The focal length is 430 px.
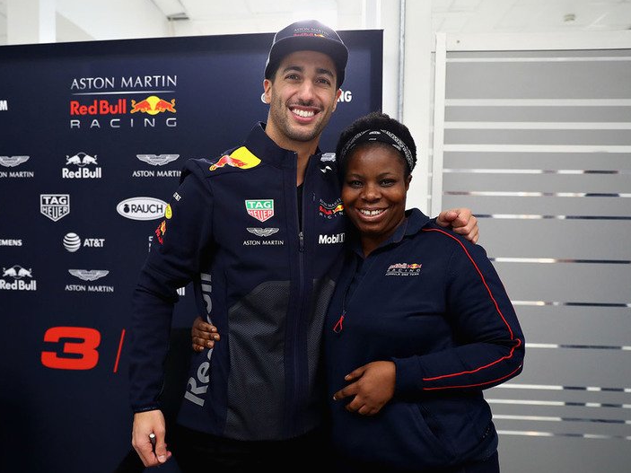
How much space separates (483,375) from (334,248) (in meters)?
0.51

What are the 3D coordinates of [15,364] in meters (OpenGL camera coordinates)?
(-1.48, -0.64, -2.08)

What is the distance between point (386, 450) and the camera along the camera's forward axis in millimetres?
1062

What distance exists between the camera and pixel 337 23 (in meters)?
4.79

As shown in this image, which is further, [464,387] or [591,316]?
[591,316]

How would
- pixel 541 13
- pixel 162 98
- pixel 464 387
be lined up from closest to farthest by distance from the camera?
1. pixel 464 387
2. pixel 162 98
3. pixel 541 13

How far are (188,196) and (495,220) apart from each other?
150 centimetres

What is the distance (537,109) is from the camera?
2.04 meters

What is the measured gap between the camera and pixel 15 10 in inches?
97.6

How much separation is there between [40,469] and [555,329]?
8.49ft

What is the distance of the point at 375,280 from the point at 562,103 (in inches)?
60.0

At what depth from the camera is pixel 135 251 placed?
200 cm

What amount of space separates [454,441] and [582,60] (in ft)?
6.09

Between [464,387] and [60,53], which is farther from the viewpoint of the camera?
[60,53]

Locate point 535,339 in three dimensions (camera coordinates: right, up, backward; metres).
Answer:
(1.06, -0.50, -2.08)

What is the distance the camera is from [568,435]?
81.4 inches

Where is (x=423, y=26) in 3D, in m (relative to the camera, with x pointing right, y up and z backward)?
(0.50, 0.97, -1.98)

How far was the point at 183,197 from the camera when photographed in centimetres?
121

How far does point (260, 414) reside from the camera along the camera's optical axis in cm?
117

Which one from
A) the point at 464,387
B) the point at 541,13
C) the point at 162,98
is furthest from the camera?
the point at 541,13

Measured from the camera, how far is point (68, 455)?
80.2 inches

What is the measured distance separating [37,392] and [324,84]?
2009mm

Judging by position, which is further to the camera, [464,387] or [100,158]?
[100,158]
